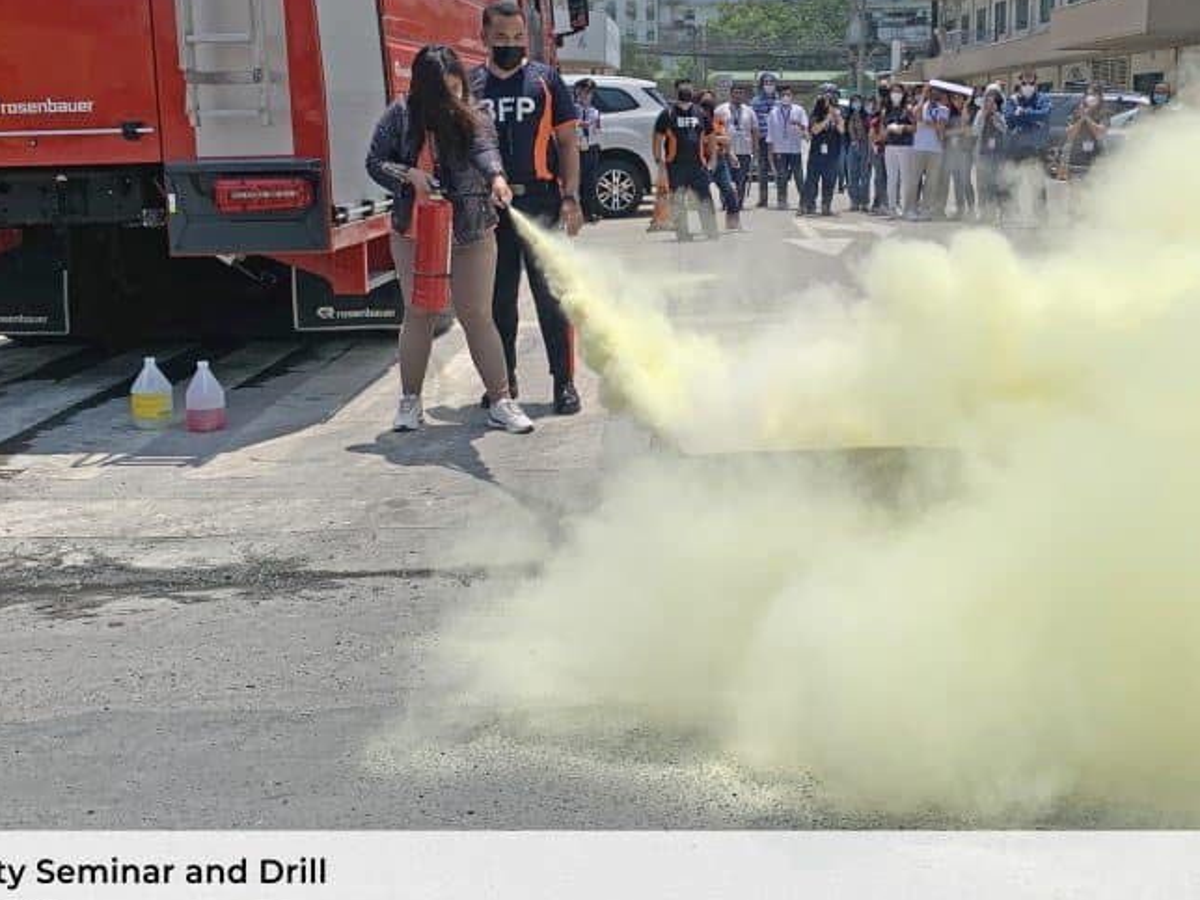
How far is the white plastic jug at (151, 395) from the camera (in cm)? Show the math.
Edges: (151, 357), (151, 425)
Real size ≈ 31.4 cm
Apparent size = 425 - 357 = 68 px
Focal length ≈ 1370 px
Depth = focal length * real size / apparent size = 1370 * 31.4 / 68 = 632.6 cm
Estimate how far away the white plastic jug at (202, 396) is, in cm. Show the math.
Edges: (205, 360), (205, 432)
Real size ≈ 32.9 cm
Apparent size = 432 - 360 = 72 px
Depth = focal length * real size / apparent size = 1370 * 32.9 / 72 = 626.0 cm
